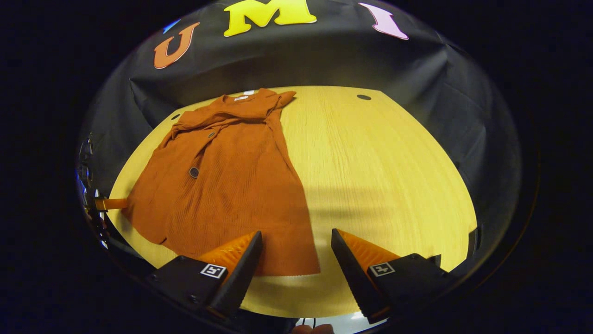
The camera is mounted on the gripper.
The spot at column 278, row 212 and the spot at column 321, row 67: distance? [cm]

60.7 centimetres.

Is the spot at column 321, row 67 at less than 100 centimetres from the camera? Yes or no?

Yes.

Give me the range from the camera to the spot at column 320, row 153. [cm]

25.6 centimetres.

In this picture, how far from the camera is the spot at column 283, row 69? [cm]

46.7 centimetres.

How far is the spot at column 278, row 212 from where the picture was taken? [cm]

18.4 centimetres.

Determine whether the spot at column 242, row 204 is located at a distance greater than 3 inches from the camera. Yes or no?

Yes.

